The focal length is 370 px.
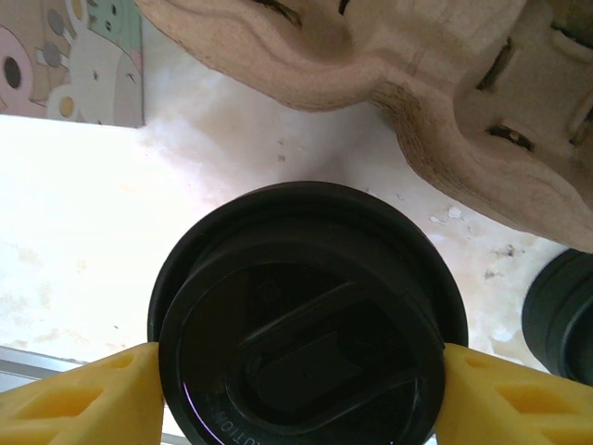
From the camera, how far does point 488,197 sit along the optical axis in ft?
0.371

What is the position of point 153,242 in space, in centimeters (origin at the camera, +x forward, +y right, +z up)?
(21.2, -8.3, -0.9)

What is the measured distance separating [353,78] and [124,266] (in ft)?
0.573

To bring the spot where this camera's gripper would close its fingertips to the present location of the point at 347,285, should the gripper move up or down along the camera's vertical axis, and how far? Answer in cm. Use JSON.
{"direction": "up", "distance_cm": 2.3}

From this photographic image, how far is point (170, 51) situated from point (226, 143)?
5.5 centimetres

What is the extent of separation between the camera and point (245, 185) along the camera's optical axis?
0.203 meters

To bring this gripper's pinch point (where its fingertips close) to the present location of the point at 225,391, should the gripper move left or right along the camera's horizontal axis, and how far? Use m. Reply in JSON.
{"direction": "left", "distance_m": 0.018}

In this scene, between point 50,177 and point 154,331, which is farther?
point 50,177

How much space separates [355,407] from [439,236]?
0.142 m

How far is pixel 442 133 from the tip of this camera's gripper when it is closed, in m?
0.079

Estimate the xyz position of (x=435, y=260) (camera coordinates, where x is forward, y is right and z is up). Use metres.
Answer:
(0.091, 0.035, -0.009)

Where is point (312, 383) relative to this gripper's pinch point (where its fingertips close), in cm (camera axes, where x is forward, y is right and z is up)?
(-0.9, 0.3, -0.1)

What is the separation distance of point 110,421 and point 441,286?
0.078m

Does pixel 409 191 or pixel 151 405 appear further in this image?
pixel 409 191

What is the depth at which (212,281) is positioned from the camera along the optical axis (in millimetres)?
81

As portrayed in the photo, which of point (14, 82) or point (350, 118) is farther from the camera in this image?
point (350, 118)

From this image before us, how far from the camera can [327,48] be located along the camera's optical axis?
12.6cm

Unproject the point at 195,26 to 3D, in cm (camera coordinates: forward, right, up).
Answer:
(10.7, -3.0, 5.9)

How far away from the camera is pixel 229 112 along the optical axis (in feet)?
0.641

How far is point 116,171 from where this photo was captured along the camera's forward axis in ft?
0.669

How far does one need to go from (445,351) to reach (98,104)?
0.161 m

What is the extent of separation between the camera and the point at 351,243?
82 mm

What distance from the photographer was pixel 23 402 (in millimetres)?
65

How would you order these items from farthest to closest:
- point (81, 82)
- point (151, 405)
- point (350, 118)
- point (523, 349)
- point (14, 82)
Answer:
point (523, 349) > point (350, 118) > point (81, 82) > point (14, 82) > point (151, 405)

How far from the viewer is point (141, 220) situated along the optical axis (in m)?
0.209

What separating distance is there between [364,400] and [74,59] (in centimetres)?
15.4

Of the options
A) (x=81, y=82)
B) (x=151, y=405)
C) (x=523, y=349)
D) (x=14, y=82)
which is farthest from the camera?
(x=523, y=349)
